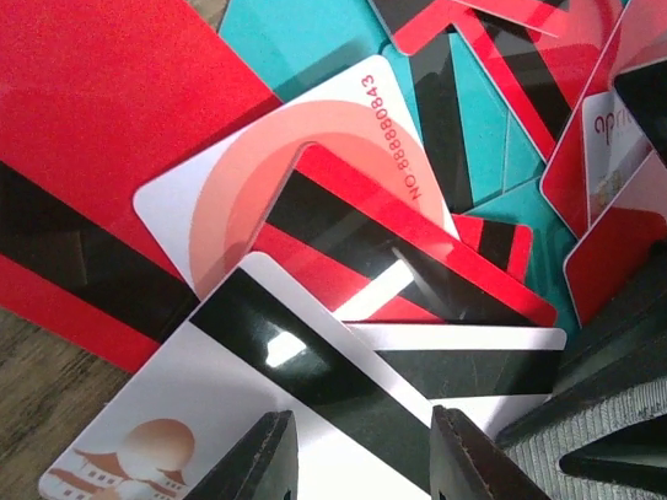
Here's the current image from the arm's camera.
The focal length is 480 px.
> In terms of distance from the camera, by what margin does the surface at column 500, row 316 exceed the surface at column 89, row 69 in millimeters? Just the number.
45
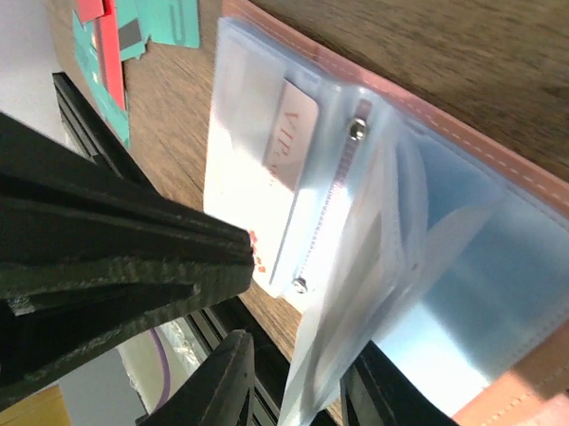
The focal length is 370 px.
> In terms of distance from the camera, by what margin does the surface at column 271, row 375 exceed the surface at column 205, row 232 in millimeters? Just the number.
122
